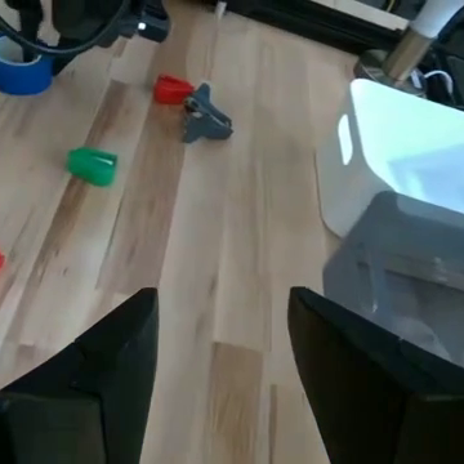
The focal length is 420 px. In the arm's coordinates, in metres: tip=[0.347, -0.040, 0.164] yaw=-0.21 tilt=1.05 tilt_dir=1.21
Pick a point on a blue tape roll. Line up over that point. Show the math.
Blue tape roll: pixel (17, 77)
Where the gripper would land: (132, 443)
Error right in the image: about -0.131 m
Error up in the image: about 0.275 m
Image right, in the arm's axes = (cos(yaw), sin(yaw)) = (cos(-0.21), sin(-0.21)) = (0.978, -0.208)
Image up, in the arm's axes = (-sin(yaw), cos(yaw)) = (0.208, 0.978)
Move = error right * image right + error up * image up = -0.131 * (0.978, -0.208) + 0.275 * (0.208, 0.978) = (-0.071, 0.296) m
Goal = tip + move = (0.347, -0.040) + (-0.071, 0.296) = (0.276, 0.256) m
Length of the move = sqrt((-0.071)^2 + 0.296^2) = 0.304 m
Lined up before the move (within 0.02 m)? 0.304 >= 0.02, so no
